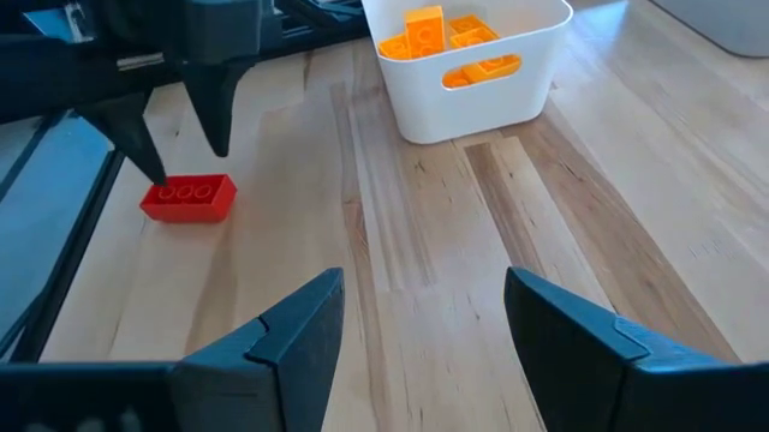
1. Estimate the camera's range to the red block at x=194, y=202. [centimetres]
30.2 centimetres
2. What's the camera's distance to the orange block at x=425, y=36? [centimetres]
33.1 centimetres
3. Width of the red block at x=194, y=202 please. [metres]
0.037 metres
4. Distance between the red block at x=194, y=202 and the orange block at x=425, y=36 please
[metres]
0.234 metres
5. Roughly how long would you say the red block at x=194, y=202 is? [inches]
2.7 inches
